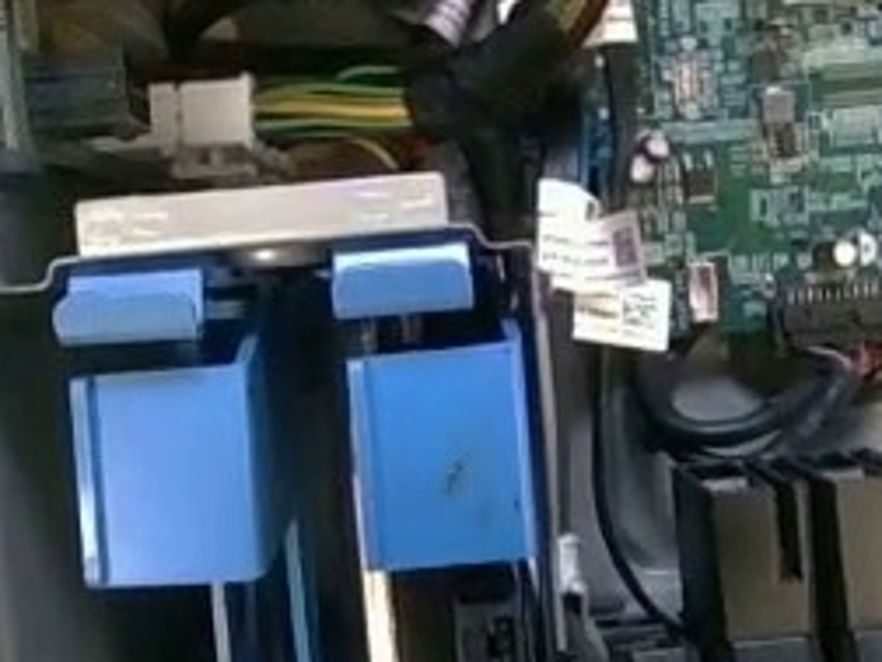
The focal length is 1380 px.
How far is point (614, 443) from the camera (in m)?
0.307
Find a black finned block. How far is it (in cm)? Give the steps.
Location: (747, 551)
Endpoints: (683, 595), (811, 582)
Apparent span = sqrt((811 - 683)**2 + (595 - 582)**2) = 129 px
True span ~ 2.3 cm
Distance = focal length * true span / apparent span = 1380 * 2.3 / 129 = 24.6 cm
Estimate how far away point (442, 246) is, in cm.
16.8
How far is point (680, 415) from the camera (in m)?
0.297
